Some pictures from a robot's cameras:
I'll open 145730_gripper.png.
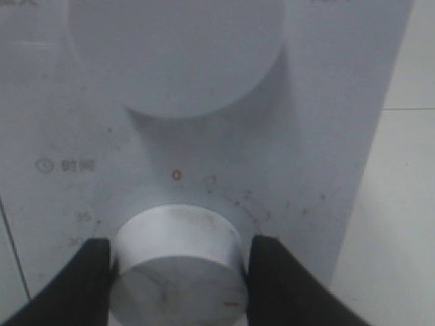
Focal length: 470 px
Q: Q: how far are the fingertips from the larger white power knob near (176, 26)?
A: 65 millimeters
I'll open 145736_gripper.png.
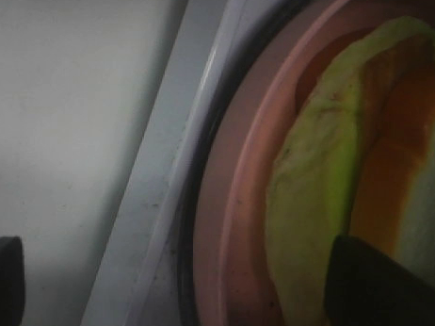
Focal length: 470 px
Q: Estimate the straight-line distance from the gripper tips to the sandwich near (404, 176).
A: 111 millimeters
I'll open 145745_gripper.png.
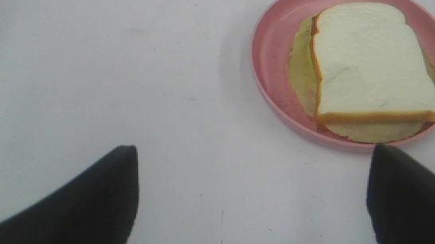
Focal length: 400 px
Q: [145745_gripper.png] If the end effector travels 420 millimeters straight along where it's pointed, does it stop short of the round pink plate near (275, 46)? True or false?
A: false
